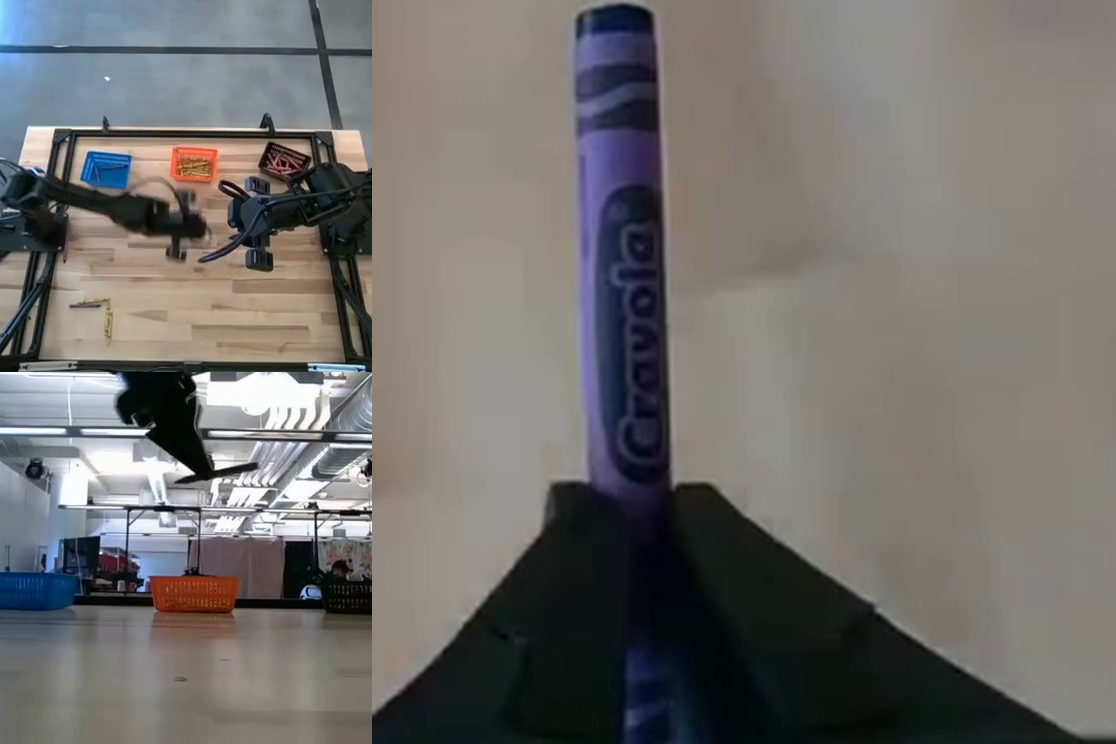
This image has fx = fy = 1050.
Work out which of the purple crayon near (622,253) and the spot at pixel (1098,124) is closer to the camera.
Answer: the purple crayon near (622,253)
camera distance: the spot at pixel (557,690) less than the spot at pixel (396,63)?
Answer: yes
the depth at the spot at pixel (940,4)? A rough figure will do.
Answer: 26 centimeters
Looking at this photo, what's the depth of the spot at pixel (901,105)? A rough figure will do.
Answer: 26 centimeters
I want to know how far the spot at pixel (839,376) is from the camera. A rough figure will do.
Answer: 26 centimeters
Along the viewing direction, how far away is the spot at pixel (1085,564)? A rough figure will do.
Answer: 24 centimeters
